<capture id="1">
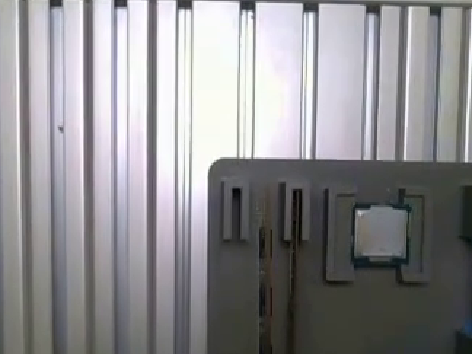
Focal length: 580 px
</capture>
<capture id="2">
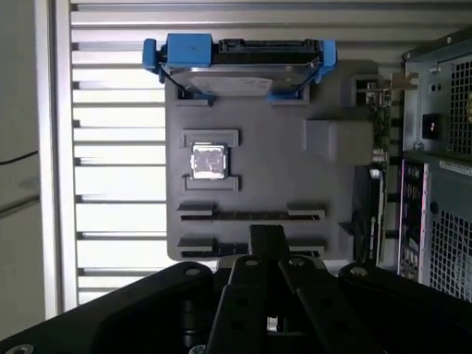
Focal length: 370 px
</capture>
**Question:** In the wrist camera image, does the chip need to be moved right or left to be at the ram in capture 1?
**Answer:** Left

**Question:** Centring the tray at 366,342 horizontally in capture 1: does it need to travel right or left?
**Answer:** Left

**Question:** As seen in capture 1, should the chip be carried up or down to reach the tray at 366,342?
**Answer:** Down

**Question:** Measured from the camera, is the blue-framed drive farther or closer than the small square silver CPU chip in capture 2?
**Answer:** Closer

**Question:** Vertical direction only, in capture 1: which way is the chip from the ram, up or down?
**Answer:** Up

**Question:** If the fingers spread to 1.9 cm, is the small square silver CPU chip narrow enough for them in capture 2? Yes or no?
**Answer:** No

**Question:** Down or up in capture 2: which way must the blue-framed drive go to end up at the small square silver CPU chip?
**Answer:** Down

